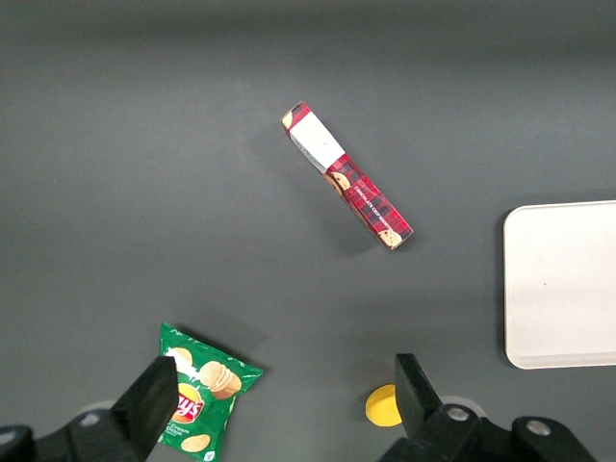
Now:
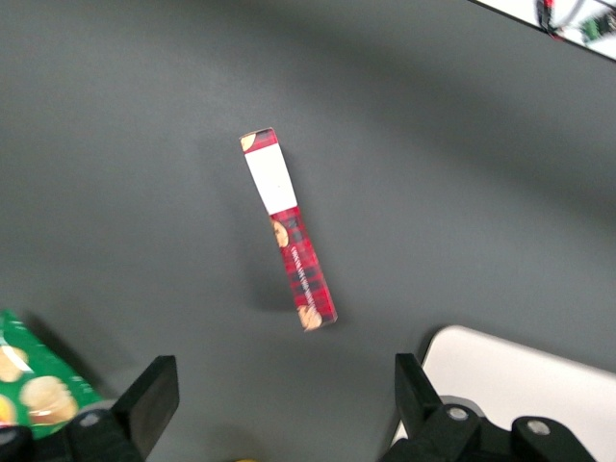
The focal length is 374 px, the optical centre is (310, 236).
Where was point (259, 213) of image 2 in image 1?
[316, 178]
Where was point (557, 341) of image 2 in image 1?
out of view
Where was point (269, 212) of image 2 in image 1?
[325, 169]
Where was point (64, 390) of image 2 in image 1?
[227, 368]
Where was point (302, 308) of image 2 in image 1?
[382, 232]
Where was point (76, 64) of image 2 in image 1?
[139, 124]
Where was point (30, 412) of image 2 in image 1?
[211, 390]
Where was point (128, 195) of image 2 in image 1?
[212, 206]
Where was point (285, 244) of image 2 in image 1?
[348, 187]
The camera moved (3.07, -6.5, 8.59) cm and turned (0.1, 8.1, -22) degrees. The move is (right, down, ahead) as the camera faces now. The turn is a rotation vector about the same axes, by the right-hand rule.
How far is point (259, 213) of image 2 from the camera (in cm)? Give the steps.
Match in image 1: (316, 178)
Lens distortion: small
Corrected for the turn = (316, 178) rotated by (-0.1, -8.1, 22) degrees = (286, 175)
Parallax in y = 175 - 213 = -38 px
Pixels from centre = 175 - 236 = -61 px
Depth = (focal length * move down - pixels from centre * move ahead) / parallax = (374 * (-6.5) - (-61) * 8.59) / (-38) = (-2431 - (-523.99)) / (-38) = -1907.01 / (-38) = 50.2 cm
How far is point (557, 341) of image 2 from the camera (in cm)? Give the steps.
Match in image 1: out of view, so can't triangulate
Estimated depth ≈ 55.8 cm
